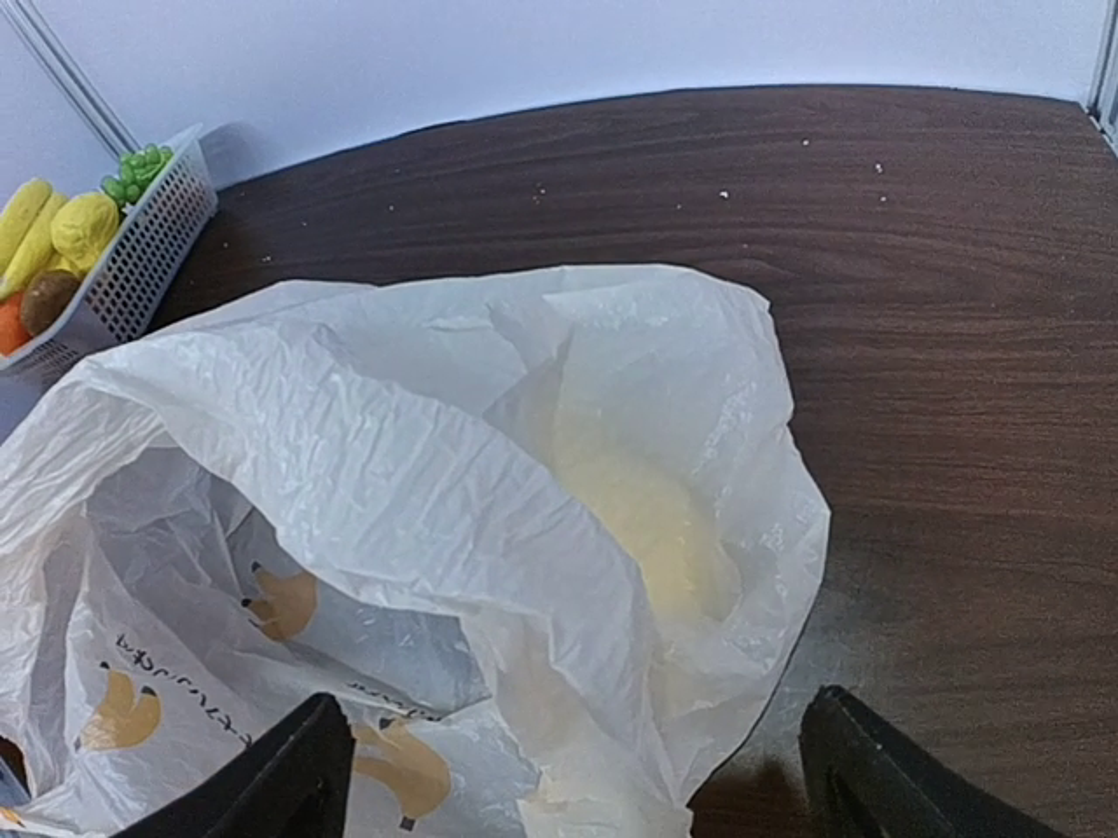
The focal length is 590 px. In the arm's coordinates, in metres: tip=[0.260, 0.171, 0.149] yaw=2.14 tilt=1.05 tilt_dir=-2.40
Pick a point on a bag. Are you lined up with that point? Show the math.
Bag: pixel (273, 501)
Where the gripper would land if lowered vertically: (611, 740)
Error right in the image ≈ -0.053 m
Error up in the image ≈ 0.038 m
Image right, in the arm's axes = (cos(yaw), sin(yaw)) = (cos(2.14), sin(2.14)) = (-0.539, 0.842)
Image up, in the arm's axes = (-sin(yaw), cos(yaw)) = (-0.842, -0.539)
Move = error right × image right + error up × image up = -0.053 × (-0.539, 0.842) + 0.038 × (-0.842, -0.539) = (-0.003, -0.065) m
New position = tip + move = (0.260, 0.171) + (-0.003, -0.065) = (0.257, 0.106) m
Distance to move = √((-0.003)² + (-0.065)²) = 0.065 m
Lined up (within 0.02 m)? 0.065 ≥ 0.02, so no
